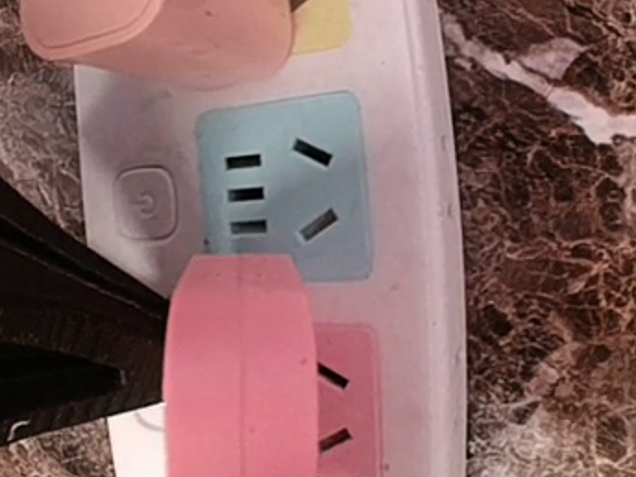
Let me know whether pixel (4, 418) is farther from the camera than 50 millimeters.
yes
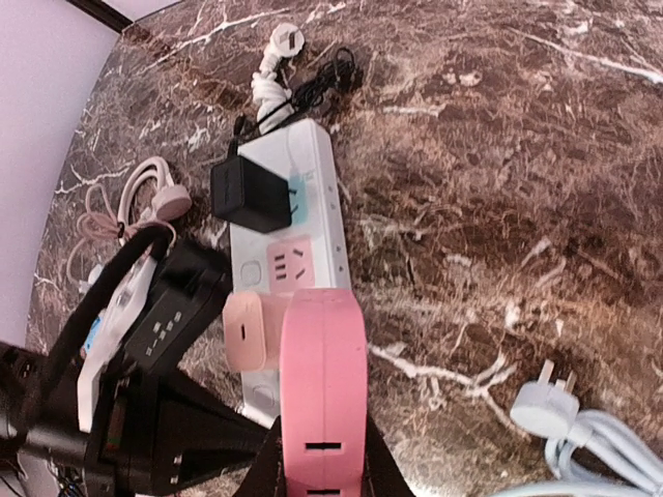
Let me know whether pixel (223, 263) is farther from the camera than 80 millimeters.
yes
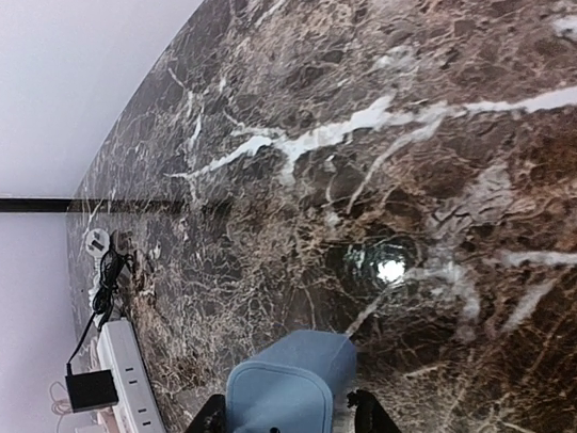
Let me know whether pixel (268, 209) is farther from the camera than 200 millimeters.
no
